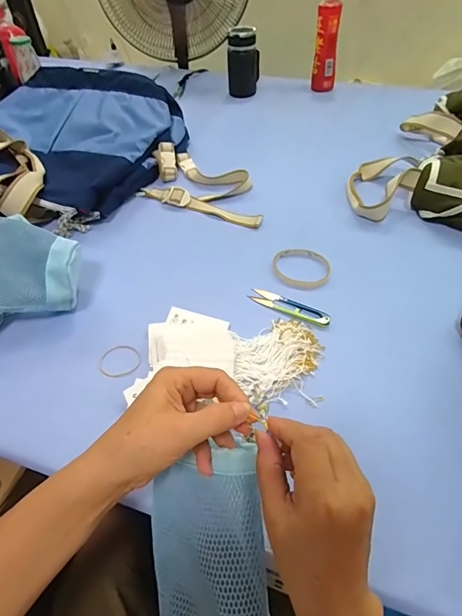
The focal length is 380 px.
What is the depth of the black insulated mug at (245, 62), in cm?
103.1
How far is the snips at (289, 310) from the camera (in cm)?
53.4
